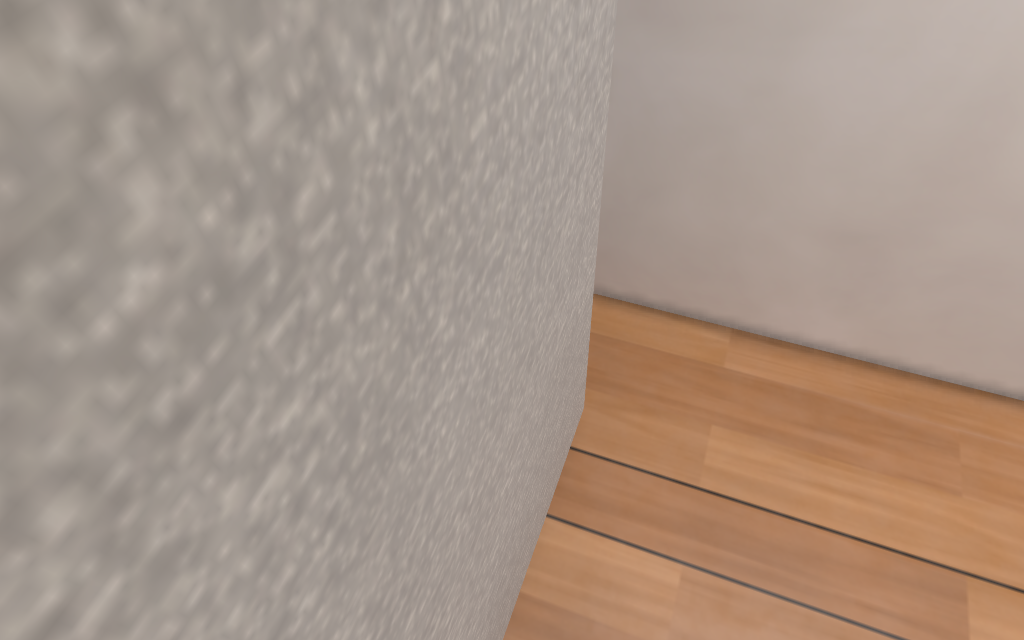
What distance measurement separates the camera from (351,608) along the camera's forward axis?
325mm

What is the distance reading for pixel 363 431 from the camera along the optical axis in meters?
0.284

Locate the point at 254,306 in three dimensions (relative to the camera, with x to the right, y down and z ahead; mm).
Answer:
(-78, -4, 190)

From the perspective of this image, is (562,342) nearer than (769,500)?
Yes

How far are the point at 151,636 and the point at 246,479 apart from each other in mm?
50

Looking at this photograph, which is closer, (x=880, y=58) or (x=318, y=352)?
(x=318, y=352)

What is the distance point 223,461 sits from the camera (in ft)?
0.640

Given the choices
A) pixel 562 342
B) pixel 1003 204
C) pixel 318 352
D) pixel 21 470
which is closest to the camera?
pixel 21 470

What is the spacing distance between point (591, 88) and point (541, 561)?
0.750 m

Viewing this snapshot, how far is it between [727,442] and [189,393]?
107.0 cm

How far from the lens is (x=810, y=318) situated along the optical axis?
1.165 meters

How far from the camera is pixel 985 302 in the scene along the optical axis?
3.286ft

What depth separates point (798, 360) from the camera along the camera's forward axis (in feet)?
3.966

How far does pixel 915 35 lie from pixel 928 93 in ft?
0.272

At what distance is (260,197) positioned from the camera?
0.180m

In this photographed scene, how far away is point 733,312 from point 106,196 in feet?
3.972

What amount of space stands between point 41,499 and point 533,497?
28.34 inches

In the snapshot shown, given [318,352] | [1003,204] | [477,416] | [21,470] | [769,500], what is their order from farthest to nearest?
[769,500] → [1003,204] → [477,416] → [318,352] → [21,470]

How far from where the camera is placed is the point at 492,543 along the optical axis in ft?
2.089

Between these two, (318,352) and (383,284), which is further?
(383,284)

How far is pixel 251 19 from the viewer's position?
160 mm

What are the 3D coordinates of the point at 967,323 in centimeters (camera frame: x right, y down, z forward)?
(76.4, 0.6, 104.5)

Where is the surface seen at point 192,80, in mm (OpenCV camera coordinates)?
(-76, -57, 148)
